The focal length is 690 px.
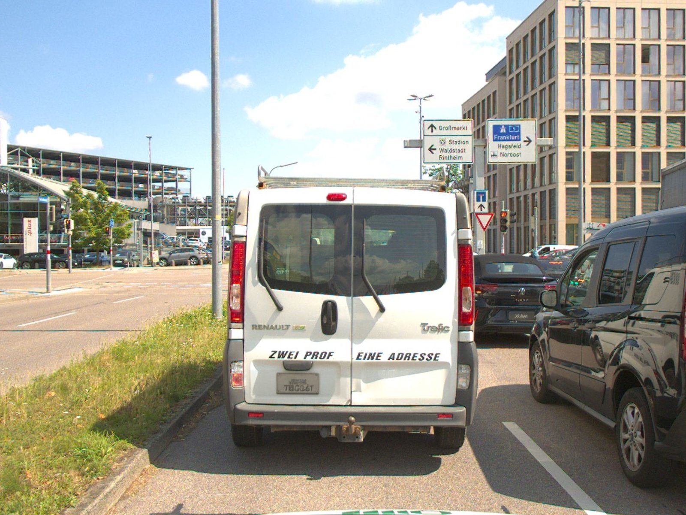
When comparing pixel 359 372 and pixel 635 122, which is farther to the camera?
pixel 635 122

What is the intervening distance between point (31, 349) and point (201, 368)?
496 cm

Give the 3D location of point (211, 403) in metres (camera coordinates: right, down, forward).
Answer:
(-1.33, 1.41, 7.07)

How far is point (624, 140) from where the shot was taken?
232 feet

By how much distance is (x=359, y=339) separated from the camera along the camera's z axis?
4.87 metres

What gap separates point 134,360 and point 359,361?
489 cm

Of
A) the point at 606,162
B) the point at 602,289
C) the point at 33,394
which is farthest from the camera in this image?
the point at 606,162

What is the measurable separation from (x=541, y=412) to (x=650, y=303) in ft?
7.92

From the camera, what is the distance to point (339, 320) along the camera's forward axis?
4820 millimetres

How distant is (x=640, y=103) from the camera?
232 feet

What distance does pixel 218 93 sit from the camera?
1299cm

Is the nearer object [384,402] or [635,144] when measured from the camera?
[384,402]

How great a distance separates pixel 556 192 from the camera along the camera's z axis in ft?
231

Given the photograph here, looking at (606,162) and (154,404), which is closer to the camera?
(154,404)

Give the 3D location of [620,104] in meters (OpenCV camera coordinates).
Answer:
(28.72, -15.04, 70.88)

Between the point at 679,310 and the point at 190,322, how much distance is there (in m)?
9.48

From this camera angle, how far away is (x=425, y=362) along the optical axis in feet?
15.9

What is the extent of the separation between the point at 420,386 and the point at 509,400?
110 inches

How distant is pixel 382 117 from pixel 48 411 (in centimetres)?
2368

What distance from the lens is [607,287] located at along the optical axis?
18.6 ft

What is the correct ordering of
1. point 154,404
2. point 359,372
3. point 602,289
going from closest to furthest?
point 359,372 < point 602,289 < point 154,404

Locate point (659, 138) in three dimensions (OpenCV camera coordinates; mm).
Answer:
(32796, -11711, 70824)

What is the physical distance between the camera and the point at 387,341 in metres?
4.98
